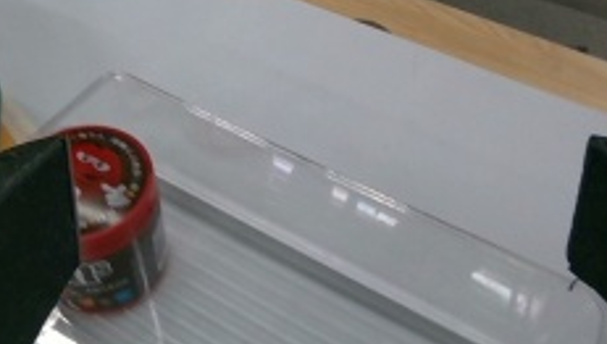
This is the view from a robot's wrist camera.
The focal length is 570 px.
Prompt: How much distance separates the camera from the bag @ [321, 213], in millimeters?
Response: No bag in view, so I can't say.

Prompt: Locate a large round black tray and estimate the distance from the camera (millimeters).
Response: I can't find the large round black tray in this picture.

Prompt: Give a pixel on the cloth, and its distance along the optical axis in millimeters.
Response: I can't spot any cloth.

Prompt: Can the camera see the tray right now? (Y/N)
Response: Y

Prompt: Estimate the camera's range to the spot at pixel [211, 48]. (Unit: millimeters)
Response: about 426mm

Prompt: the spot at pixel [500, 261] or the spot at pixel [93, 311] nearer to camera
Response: the spot at pixel [93, 311]

